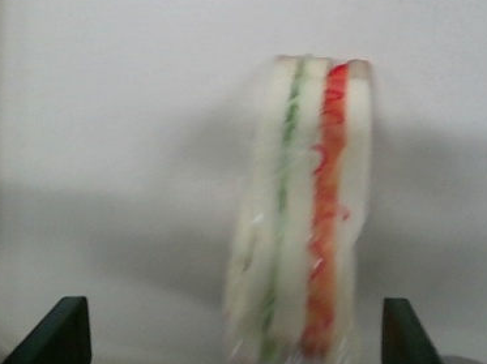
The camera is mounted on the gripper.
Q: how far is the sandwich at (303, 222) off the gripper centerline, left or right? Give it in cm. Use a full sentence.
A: The lateral offset of the sandwich at (303, 222) from the gripper fingertips is 2.4 centimetres to the right.
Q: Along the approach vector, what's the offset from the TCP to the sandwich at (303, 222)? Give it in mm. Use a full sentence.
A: Projected onto the approach axis, the distance from the fingertips to the sandwich at (303, 222) comes to 64 millimetres.
